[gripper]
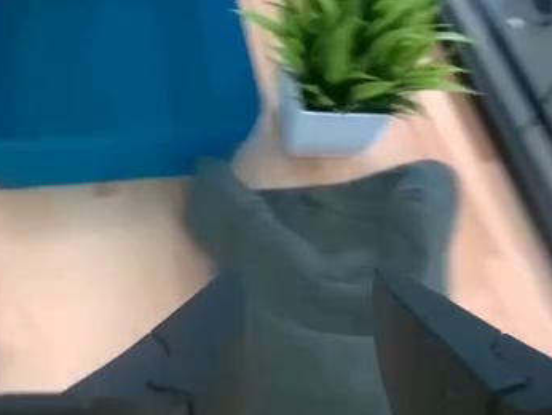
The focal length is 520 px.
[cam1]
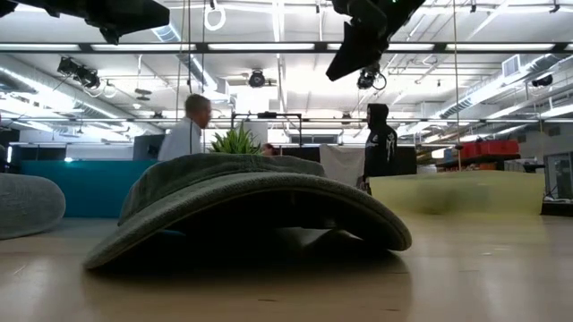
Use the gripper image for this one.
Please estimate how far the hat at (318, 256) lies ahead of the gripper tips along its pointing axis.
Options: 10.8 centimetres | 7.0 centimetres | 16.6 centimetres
16.6 centimetres
